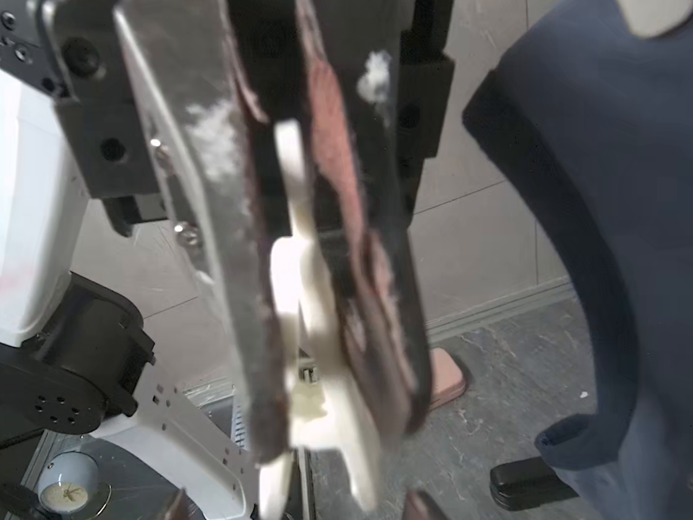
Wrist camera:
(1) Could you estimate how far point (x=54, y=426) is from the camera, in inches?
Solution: Around 11.1 inches
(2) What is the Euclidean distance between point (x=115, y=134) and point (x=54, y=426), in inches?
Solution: Around 11.2 inches
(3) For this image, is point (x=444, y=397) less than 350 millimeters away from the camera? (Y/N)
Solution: N
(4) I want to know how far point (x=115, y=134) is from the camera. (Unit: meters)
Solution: Around 0.096 meters
